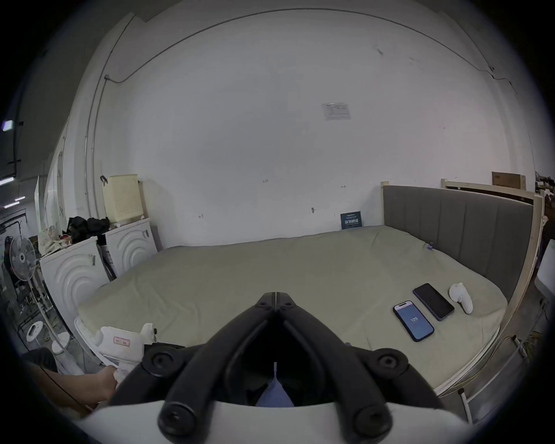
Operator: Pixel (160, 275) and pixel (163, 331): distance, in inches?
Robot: 21.4
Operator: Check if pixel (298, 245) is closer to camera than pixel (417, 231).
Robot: No
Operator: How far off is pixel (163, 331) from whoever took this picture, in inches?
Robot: 15.2
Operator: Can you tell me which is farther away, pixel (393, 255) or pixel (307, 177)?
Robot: pixel (307, 177)
